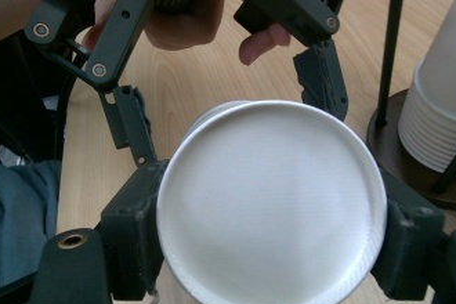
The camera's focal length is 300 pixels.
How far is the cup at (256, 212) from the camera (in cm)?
7.4
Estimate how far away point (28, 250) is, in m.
0.228
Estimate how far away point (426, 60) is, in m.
0.175
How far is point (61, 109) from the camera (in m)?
0.369
